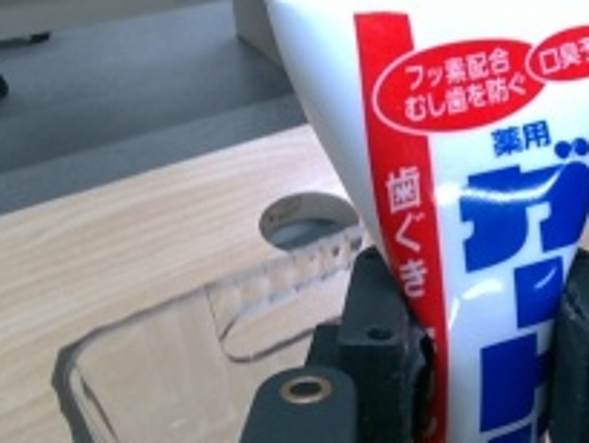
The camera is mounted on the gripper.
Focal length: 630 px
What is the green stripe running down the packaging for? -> The stripe is red, not green.
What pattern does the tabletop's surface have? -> It has a light wood-grain pattern.
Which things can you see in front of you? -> A toothpaste tube, a clear plastic item, a wooden table with a hole, and black gripper jaws.
Quick check: how far is the point at (93, 15) from the tube at pixel (489, 128)? -> roughly 127.7 cm
Ranking the point at (262, 102) and the tube at pixel (489, 128) by distance from the camera, which comes out farther? -> the point at (262, 102)
